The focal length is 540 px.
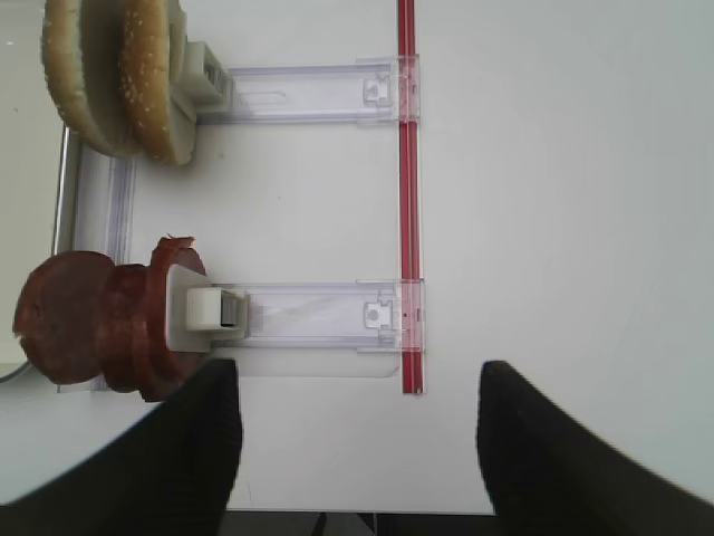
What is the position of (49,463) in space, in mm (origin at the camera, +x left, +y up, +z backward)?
(162, -111, -286)

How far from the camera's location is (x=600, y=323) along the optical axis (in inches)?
11.21

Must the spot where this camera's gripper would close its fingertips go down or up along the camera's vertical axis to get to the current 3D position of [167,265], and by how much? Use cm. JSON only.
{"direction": "up", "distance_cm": 2.7}

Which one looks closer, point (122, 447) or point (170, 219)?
point (122, 447)

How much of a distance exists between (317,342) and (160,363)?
0.082 m

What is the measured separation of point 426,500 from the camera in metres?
0.273

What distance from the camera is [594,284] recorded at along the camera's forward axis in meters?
0.289

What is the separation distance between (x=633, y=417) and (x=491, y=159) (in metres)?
0.152

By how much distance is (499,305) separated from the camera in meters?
0.289

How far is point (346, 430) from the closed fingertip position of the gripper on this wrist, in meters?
0.173

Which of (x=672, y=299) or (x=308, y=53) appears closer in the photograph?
(x=672, y=299)

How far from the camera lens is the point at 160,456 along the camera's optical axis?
8.0 centimetres

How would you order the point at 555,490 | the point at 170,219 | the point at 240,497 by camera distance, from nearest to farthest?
the point at 555,490 → the point at 240,497 → the point at 170,219

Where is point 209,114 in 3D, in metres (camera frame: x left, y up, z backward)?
(0.088, 0.080, -0.319)

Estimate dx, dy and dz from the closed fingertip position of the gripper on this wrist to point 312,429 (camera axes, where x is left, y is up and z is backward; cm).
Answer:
(2.4, -5.9, -16.3)

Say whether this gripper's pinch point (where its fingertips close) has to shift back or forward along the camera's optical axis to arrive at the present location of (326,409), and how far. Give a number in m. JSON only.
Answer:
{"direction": "forward", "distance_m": 0.165}

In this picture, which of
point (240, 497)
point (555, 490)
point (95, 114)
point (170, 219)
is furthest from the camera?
point (170, 219)

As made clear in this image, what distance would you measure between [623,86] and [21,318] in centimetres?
32.6

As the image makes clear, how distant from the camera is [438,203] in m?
0.301

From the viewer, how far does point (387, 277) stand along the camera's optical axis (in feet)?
0.968

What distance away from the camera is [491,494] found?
11.0 cm

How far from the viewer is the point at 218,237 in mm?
305

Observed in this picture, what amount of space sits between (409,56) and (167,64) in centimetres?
14.2

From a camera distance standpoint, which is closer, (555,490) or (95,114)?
(555,490)

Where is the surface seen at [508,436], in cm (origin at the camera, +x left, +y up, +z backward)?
(-2.7, -3.3, -9.8)

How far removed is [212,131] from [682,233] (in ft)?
0.868
